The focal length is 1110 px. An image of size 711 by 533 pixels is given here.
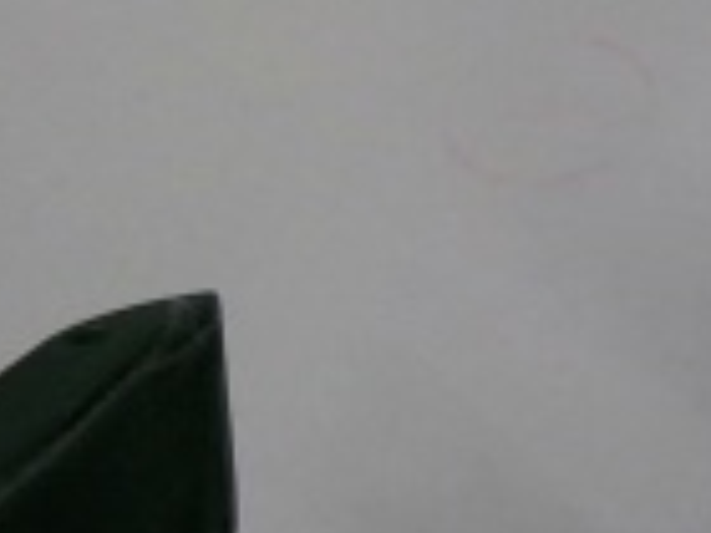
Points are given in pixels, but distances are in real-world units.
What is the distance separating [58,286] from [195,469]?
13.0 cm

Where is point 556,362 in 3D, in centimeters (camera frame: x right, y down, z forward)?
(3.0, 1.5, 16.4)

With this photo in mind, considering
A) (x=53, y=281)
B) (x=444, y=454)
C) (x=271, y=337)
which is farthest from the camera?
(x=53, y=281)

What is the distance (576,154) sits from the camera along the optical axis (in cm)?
19.0

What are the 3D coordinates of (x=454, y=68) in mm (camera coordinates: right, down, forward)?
(19, -38, 214)

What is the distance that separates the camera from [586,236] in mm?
177

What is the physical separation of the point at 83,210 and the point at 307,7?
62mm

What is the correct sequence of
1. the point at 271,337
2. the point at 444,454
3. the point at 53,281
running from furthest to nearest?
the point at 53,281 > the point at 271,337 > the point at 444,454

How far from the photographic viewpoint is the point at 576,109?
0.646 ft

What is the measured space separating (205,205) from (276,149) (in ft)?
0.054

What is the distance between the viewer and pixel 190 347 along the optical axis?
0.082m

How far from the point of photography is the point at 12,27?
26.4 cm

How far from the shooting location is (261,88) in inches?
8.91

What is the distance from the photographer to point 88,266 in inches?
8.19

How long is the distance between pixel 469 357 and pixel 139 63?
109mm

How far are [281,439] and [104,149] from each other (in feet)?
0.268

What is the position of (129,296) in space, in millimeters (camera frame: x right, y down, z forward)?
(-36, 5, 200)

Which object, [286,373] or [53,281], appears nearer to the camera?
[286,373]

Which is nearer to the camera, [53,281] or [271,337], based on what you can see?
[271,337]

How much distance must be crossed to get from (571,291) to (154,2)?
0.128m

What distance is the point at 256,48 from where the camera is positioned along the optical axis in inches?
9.24

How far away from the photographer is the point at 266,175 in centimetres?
20.9
